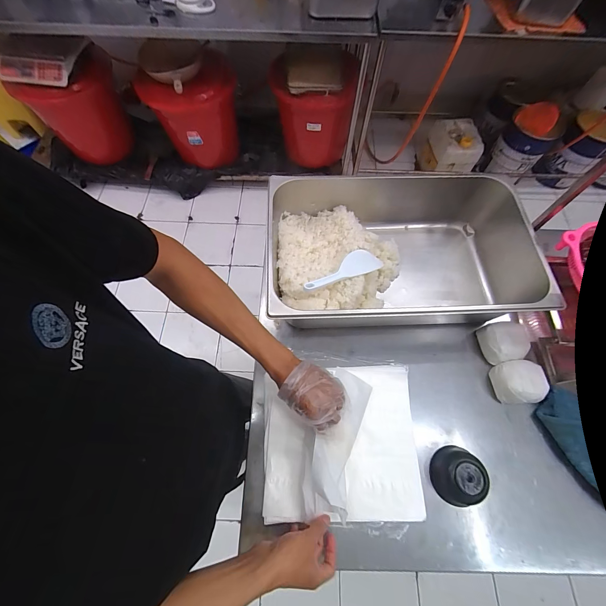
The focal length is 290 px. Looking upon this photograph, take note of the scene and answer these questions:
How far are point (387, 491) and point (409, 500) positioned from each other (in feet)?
0.123

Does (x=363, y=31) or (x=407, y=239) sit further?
(x=363, y=31)

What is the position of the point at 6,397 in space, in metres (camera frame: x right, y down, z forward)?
(-0.390, 0.124, 0.381)

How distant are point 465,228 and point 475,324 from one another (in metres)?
0.257

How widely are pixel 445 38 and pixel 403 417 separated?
1480 millimetres

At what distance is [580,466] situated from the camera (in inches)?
20.35

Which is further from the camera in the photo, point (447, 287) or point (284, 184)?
point (447, 287)

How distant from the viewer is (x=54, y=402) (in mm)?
409

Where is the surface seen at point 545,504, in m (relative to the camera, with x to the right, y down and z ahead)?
(0.427, 0.355, 0.511)

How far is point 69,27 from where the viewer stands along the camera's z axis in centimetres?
114.0

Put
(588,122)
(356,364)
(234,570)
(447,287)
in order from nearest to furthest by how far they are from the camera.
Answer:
(234,570) → (356,364) → (447,287) → (588,122)

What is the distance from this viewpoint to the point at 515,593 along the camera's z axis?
1.125 metres

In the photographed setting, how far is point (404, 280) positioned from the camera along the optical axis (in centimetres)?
69.3

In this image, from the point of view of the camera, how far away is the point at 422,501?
19.63 inches

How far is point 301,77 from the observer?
1544 millimetres

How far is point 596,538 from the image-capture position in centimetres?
48.9

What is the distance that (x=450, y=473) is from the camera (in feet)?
1.663

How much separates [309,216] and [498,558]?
73.2cm

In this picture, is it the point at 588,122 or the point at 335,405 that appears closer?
the point at 335,405

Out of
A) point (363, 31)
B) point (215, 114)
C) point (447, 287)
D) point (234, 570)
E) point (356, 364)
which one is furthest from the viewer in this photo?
point (215, 114)

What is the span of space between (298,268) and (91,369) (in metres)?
0.391

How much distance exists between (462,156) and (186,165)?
66.17 inches

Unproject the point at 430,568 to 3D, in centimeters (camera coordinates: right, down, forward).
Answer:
(20.9, 43.5, 47.4)
